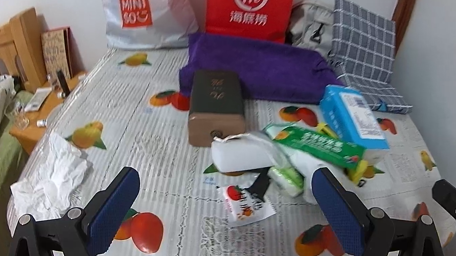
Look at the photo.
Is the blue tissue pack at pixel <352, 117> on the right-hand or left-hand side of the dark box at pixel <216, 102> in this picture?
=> Right
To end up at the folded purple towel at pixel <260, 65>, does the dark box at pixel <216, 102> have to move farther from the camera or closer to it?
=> Farther
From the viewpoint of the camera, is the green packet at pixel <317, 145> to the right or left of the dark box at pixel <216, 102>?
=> Right
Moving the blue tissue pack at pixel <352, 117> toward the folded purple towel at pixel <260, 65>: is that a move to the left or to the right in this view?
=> Left
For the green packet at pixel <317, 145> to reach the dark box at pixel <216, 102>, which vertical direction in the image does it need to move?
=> Up
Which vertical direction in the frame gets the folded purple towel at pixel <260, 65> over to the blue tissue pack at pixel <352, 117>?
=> Down
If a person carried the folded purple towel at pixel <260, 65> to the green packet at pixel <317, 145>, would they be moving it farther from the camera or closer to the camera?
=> Closer
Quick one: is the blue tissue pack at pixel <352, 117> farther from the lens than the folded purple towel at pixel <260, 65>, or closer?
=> Closer
